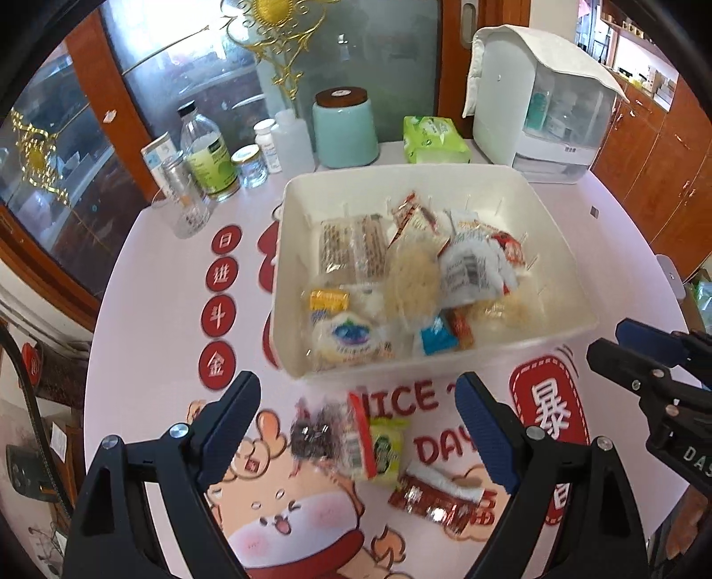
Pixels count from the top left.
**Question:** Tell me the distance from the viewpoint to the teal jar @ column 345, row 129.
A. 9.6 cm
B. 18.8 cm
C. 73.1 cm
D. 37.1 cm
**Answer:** D.

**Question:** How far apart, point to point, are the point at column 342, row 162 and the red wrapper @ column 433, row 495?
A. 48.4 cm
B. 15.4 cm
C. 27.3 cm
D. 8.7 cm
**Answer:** A.

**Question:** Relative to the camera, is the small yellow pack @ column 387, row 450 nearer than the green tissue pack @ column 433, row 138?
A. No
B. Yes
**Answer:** B.

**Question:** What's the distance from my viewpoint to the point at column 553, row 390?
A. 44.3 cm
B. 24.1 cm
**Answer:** B.

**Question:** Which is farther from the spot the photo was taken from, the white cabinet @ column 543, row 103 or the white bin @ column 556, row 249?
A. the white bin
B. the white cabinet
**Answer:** B.

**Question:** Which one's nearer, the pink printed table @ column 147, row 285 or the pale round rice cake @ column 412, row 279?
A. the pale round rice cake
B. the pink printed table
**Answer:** A.

